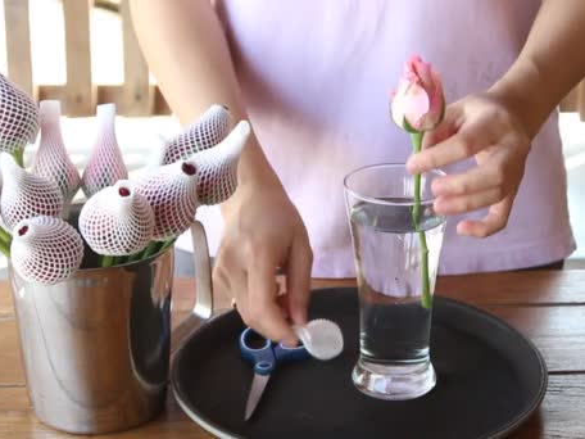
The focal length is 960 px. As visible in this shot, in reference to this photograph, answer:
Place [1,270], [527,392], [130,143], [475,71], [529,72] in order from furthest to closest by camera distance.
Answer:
[130,143], [1,270], [475,71], [529,72], [527,392]

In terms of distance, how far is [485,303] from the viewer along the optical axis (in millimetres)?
915

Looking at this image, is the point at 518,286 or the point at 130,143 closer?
the point at 518,286

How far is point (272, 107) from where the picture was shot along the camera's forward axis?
104 centimetres

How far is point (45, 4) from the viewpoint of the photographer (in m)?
3.88

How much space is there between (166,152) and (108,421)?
0.65ft

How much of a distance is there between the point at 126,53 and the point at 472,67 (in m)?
2.20

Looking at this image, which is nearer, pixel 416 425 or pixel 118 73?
pixel 416 425

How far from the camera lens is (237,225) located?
2.44 feet

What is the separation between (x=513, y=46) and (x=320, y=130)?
23cm

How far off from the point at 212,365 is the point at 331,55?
391 mm

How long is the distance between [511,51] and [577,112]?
242 centimetres

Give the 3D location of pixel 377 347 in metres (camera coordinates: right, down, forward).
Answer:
(0.06, 0.10, 0.72)

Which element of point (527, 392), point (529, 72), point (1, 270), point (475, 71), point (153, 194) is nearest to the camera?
point (153, 194)

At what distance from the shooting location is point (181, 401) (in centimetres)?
70

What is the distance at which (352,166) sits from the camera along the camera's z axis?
103cm

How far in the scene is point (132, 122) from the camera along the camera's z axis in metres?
3.53

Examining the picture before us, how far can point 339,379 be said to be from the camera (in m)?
0.75

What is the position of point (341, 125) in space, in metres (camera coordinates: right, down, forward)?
(0.05, -0.10, 1.02)

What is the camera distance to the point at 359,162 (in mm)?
1027

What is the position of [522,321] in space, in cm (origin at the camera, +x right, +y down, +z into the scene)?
(21, 9, 88)

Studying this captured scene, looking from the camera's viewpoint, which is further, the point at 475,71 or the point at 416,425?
the point at 475,71

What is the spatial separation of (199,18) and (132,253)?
0.40 meters
